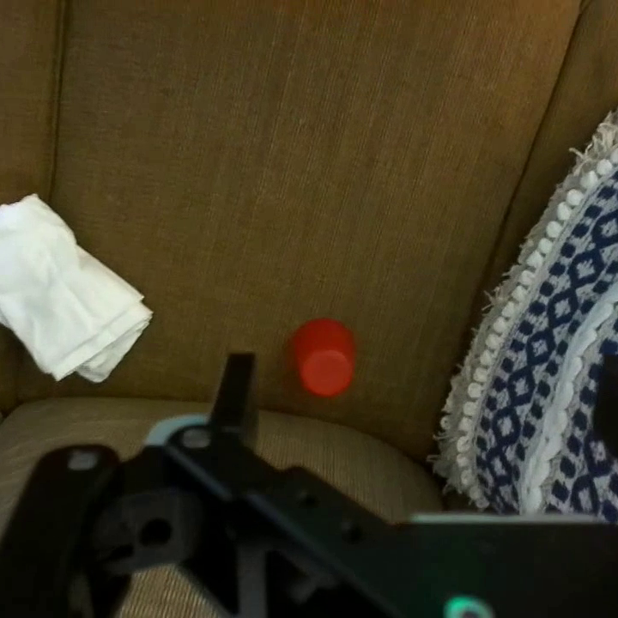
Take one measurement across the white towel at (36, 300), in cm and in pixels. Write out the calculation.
Physical size ~ 11.7 cm
Edge pixels: (10, 329), (84, 251)
Apparent size = sqrt((84 - 10)**2 + (329 - 251)**2) = 108 px
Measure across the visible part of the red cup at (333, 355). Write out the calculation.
Physical size ~ 6.6 cm
Edge pixels: (296, 363), (356, 351)
Apparent size = sqrt((356 - 296)**2 + (363 - 351)**2) = 61 px
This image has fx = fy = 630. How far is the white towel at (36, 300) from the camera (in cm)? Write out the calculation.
Distance from the camera = focal length * physical size / apparent size = 630 * 11.7 / 108 = 68.2 cm
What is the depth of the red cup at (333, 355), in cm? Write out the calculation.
Distance from the camera = focal length * physical size / apparent size = 630 * 6.6 / 61 = 68.2 cm
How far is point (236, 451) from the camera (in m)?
0.11
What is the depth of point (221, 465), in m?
0.11
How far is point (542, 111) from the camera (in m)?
0.70
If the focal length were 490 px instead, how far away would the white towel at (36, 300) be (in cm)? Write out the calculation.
Distance from the camera = focal length * physical size / apparent size = 490 * 11.7 / 108 = 53.1 cm
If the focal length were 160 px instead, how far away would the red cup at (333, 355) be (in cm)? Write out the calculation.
Distance from the camera = focal length * physical size / apparent size = 160 * 6.6 / 61 = 17.3 cm
